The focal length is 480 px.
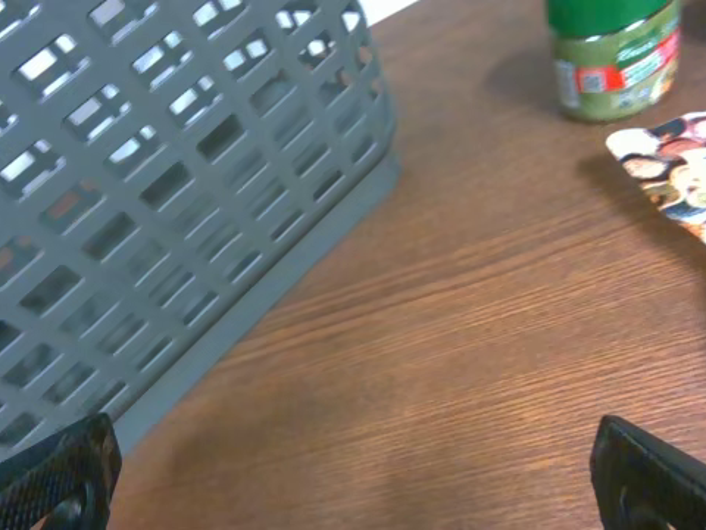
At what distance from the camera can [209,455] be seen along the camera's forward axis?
0.918 feet

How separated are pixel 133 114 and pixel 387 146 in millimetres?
167

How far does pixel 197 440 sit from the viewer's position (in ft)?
0.950

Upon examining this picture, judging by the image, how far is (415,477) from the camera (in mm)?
219

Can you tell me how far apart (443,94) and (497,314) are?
0.739 ft

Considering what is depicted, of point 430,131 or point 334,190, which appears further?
point 430,131

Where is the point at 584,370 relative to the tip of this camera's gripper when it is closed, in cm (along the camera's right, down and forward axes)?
(10.4, 1.3, 11.9)

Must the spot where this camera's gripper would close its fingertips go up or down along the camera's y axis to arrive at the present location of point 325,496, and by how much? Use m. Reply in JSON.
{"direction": "down", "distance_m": 0.078}

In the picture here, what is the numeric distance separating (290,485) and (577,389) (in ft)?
0.484

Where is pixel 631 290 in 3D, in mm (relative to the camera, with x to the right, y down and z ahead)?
(133, 12, 226)

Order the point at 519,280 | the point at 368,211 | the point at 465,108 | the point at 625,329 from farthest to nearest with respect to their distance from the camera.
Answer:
the point at 465,108 > the point at 368,211 > the point at 519,280 > the point at 625,329

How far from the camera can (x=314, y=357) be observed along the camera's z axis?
0.950 ft

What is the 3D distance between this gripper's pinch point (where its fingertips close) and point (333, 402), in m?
0.174

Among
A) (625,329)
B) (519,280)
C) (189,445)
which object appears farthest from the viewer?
(189,445)

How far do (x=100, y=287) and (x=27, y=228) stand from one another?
5.0 centimetres

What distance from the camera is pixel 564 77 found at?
0.958ft

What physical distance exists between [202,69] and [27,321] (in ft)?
0.484

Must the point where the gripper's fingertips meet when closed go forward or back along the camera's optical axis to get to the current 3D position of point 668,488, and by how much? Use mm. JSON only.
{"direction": "back", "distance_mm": 23}

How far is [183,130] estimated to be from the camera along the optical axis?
0.764 ft

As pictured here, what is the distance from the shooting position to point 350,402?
10.18 inches

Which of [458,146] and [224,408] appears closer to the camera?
[224,408]

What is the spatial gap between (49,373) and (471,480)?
22.0 centimetres

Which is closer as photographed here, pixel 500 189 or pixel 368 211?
pixel 500 189

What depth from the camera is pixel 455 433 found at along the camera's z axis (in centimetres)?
22.3

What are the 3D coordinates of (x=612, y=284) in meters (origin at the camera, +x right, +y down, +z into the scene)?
(0.127, 0.010, 0.232)

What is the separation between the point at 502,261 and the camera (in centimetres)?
27.0

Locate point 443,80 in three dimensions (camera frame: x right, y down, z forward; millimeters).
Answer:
(79, -161, 415)
